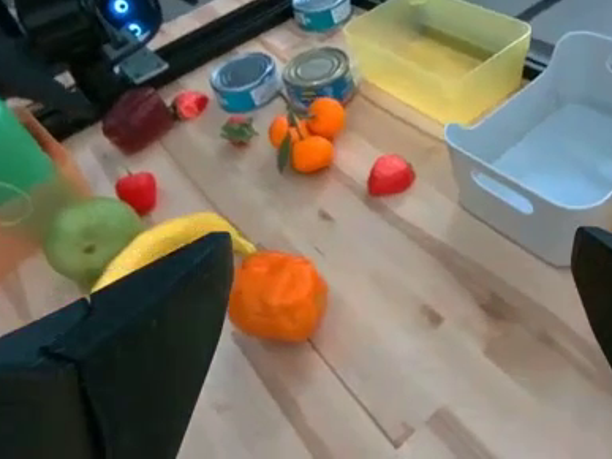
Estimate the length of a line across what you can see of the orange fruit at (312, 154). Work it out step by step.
Physical size ~ 4.0 cm
Edges: (291, 154), (332, 154)
Size in the image = 332 - 291 = 41 px
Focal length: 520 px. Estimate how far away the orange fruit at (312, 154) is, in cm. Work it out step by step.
Distance from the camera = focal length * physical size / size in the image = 520 * 4.0 / 41 = 50.7 cm
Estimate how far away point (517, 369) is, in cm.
35.2
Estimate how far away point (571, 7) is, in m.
2.342
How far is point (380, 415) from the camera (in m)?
0.347
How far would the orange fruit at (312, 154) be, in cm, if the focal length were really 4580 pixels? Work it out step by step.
Distance from the camera = focal length * physical size / size in the image = 4580 * 4.0 / 41 = 446.8 cm
